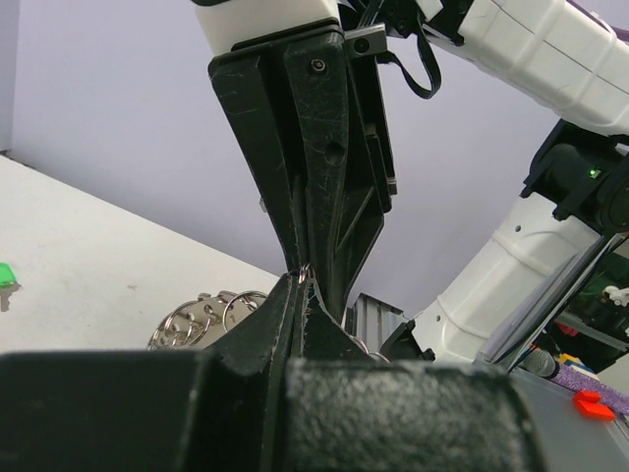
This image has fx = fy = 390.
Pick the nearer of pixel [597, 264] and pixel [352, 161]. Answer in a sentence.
Pretty sure it's pixel [352, 161].
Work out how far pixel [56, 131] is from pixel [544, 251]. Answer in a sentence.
That's roughly 81.1 cm.
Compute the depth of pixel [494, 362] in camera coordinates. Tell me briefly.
Maybe 73.8 cm.
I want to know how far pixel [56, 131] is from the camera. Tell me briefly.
Roughly 71.5 cm.
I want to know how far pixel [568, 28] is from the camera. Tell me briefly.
About 25.1 cm from the camera.
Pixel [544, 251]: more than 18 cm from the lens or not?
Yep
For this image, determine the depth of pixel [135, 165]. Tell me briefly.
Roughly 72.0 cm.
